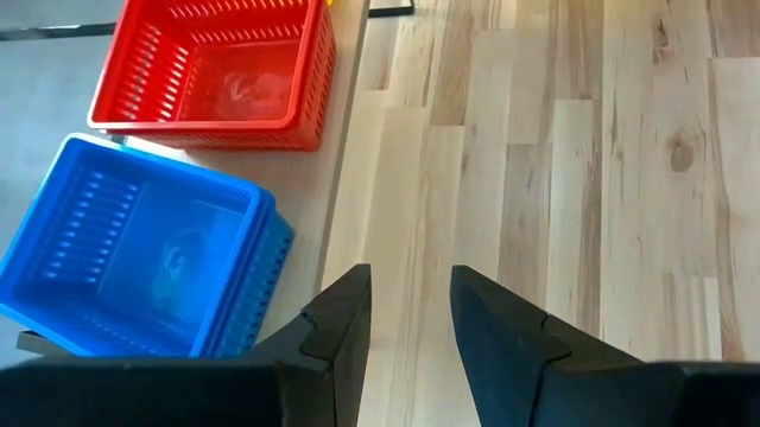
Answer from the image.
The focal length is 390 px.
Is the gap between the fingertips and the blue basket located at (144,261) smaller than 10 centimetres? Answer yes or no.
No

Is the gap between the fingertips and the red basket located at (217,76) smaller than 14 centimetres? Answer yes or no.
No

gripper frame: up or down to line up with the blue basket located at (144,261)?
Down

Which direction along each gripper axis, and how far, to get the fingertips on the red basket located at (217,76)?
Left: 14.7 centimetres, up: 5.7 centimetres, forward: 23.8 centimetres

